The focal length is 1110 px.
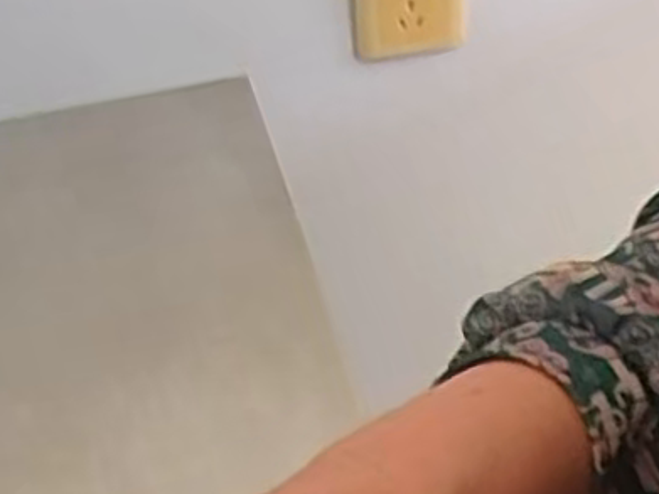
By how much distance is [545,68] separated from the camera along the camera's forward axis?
0.921 meters

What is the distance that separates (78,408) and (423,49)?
0.578m

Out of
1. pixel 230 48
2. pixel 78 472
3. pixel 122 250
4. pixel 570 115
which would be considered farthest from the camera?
pixel 570 115

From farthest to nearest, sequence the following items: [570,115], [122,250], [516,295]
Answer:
[570,115] → [122,250] → [516,295]

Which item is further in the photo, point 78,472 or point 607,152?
point 607,152

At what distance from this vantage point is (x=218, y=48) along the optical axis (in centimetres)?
83.8

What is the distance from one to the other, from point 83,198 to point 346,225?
477mm

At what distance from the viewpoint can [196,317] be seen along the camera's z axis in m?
0.412

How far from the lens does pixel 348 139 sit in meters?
0.913

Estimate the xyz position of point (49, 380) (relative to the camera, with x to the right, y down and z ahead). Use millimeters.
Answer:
(-98, 47, 389)

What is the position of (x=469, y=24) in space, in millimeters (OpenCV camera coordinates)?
(111, -176, 883)

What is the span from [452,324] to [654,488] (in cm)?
71.2

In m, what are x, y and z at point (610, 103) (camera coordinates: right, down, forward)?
(0.243, -0.124, 0.952)

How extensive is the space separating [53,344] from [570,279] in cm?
19.3

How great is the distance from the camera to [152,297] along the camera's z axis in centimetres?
42.9

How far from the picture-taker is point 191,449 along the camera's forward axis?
1.148ft

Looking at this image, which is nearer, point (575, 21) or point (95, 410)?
point (95, 410)

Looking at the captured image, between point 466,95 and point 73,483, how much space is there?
63.8 cm

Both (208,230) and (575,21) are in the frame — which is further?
(575,21)

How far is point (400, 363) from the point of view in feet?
3.291

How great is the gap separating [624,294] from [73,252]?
238 mm

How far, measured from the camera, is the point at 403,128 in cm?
92.2

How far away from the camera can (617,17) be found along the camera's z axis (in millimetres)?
906
